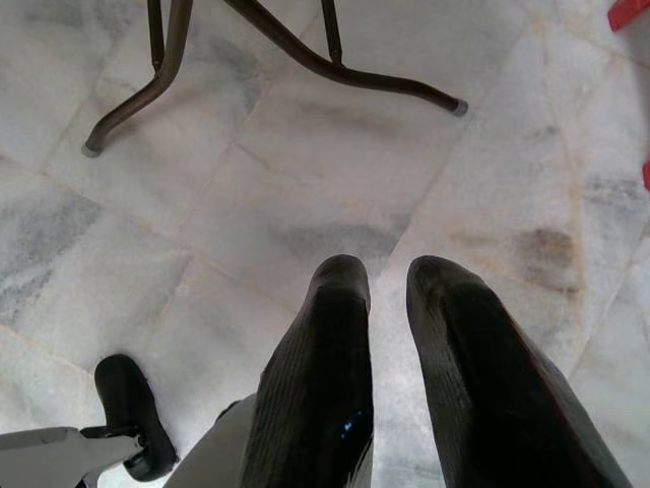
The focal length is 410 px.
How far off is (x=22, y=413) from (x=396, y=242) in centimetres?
66.2

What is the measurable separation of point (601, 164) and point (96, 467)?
0.859 meters

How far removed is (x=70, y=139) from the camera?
729mm

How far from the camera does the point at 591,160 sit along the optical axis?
67.9cm

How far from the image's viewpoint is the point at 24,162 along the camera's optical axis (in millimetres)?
727

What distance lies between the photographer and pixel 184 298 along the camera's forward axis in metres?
0.671

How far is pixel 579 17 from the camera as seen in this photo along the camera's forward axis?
0.714 meters

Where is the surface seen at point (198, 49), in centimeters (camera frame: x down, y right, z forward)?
(-34.7, -23.2, 73.7)

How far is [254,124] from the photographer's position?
71.1 cm

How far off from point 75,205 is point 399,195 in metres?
0.559

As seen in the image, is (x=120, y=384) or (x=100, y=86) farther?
(x=100, y=86)

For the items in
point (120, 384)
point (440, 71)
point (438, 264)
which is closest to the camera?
point (438, 264)

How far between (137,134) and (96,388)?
0.430 metres

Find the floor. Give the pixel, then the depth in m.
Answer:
(306, 203), 0.685 m

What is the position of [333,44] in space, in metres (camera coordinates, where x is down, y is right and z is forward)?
(-0.275, 0.010, 0.571)

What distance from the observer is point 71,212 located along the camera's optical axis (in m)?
0.706

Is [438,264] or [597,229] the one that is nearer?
[438,264]

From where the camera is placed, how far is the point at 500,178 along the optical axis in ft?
2.230
